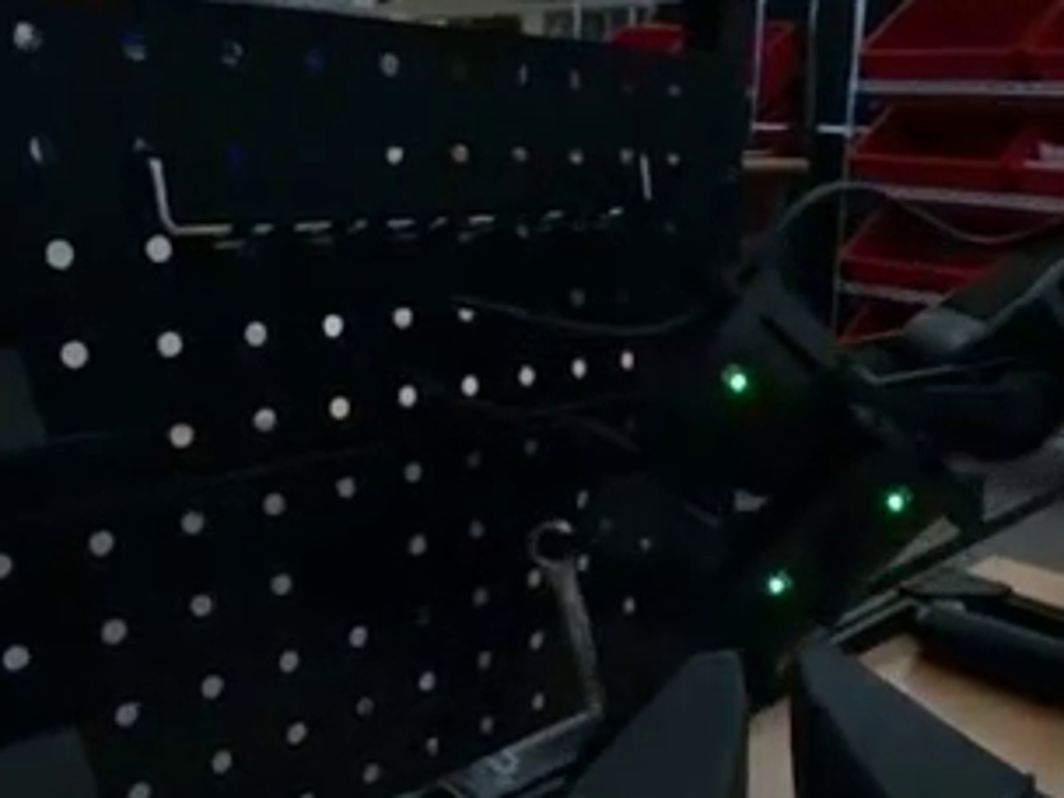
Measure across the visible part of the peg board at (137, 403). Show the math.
Actual size ≈ 27.3 cm
Opposite edges: (98, 793), (179, 3)
Apparent size = √((179 − 98)² + (793 − 3)²) = 794 px
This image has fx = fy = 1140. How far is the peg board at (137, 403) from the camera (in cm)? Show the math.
Distance from the camera = focal length × actual size ÷ apparent size = 1140 × 27.3 ÷ 794 = 39.2 cm
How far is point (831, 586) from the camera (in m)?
0.460
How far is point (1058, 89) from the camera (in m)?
3.366
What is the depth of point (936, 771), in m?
0.078
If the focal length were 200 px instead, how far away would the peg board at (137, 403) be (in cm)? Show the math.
Distance from the camera = focal length × actual size ÷ apparent size = 200 × 27.3 ÷ 794 = 6.9 cm
